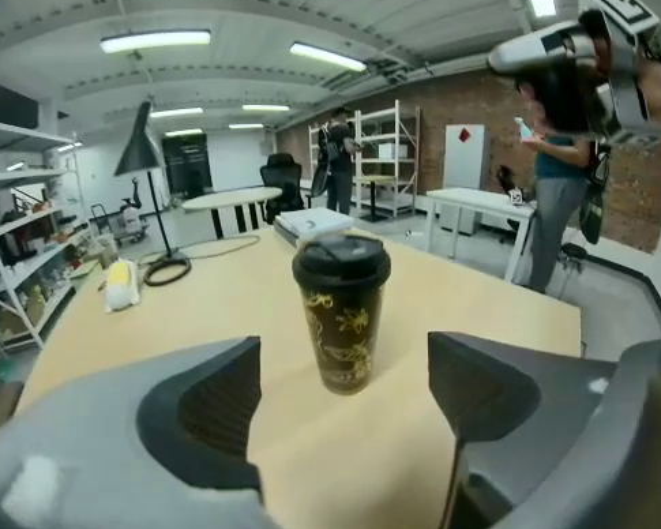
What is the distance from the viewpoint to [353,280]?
0.145 meters

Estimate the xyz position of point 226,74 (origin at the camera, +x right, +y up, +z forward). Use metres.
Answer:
(-1.806, 3.107, 2.396)

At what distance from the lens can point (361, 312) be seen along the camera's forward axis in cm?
16.1

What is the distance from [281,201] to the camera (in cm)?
237.6

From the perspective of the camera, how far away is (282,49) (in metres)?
2.046

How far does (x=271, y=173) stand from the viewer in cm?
219.4

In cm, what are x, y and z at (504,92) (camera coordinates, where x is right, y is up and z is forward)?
(236.6, 226.7, 164.3)

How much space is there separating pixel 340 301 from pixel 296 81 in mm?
4604

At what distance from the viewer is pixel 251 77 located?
2.623 m

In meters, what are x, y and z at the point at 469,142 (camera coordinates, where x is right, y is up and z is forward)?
(1.757, 1.503, 1.994)

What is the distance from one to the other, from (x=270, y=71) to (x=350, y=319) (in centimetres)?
446.9

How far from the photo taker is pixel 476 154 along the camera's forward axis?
1.989 metres

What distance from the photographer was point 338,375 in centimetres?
20.5

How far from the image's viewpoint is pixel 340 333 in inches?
6.67
